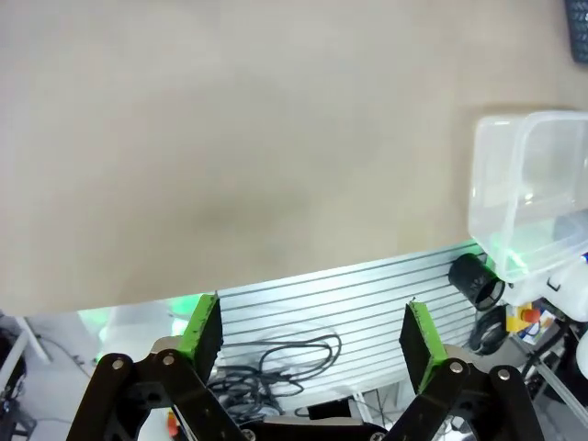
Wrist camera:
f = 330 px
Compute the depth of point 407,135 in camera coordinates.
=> About 352 mm.
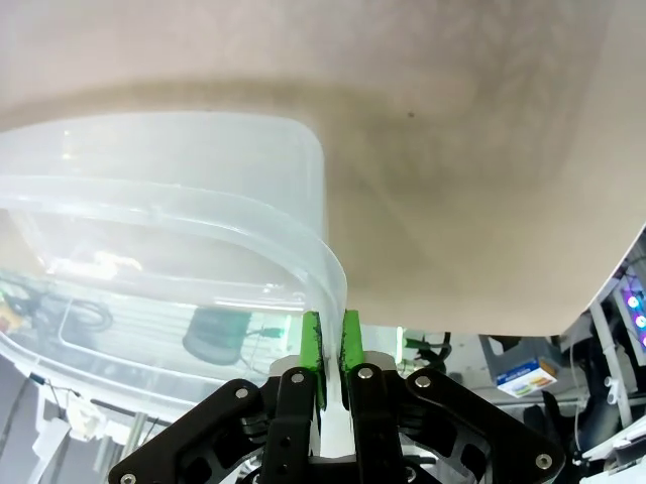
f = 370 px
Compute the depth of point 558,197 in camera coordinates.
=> About 182 mm.
